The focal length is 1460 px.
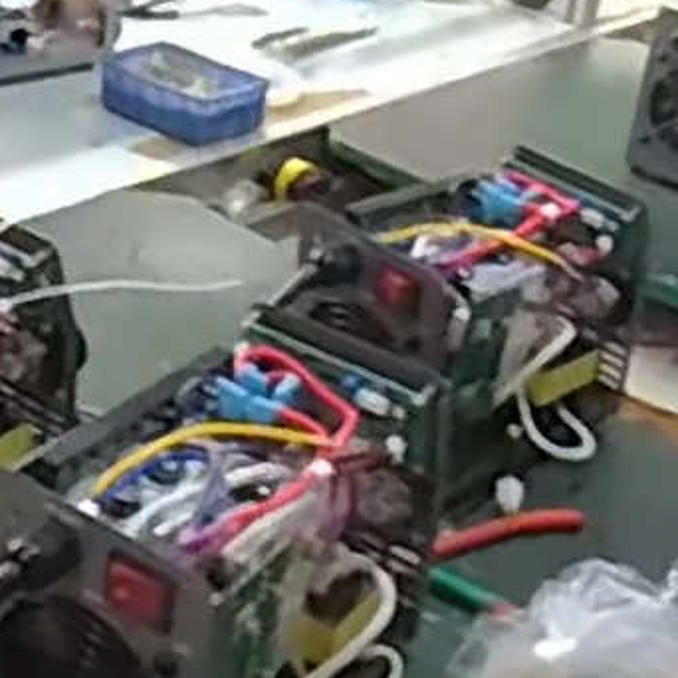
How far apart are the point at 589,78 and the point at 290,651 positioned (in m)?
1.262

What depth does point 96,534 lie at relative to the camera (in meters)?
0.566

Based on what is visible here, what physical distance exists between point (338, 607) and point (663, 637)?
0.149m

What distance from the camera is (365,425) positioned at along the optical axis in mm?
699

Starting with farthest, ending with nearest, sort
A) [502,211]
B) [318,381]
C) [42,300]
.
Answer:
[502,211] > [42,300] > [318,381]

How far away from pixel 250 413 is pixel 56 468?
0.325 ft

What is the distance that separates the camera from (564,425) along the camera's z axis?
0.934 metres

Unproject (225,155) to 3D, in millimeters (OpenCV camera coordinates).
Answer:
(-105, -169, 1336)

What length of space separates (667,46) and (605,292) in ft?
1.510

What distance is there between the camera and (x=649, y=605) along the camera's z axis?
683 mm

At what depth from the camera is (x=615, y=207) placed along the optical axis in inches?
35.58

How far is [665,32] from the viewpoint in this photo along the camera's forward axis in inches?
51.91

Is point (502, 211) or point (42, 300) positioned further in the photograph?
point (502, 211)

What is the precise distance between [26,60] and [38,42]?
25mm

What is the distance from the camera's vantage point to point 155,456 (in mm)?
624

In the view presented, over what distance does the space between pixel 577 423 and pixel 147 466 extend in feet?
1.239

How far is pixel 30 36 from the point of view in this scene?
4.684 feet

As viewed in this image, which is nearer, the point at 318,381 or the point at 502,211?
the point at 318,381

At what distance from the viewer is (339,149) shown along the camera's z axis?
141.2 cm

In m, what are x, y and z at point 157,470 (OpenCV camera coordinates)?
(-0.077, 0.055, 0.629)

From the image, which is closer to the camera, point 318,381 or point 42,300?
point 318,381

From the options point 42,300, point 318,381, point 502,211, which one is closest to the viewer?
point 318,381

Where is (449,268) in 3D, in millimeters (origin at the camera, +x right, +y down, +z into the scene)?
(63, -40, 833)
